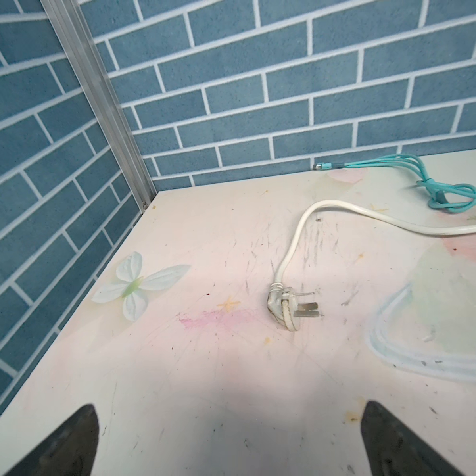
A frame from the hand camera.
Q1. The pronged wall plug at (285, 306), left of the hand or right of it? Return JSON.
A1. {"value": "right"}

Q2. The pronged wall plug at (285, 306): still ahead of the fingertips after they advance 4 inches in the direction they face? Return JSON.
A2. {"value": true}

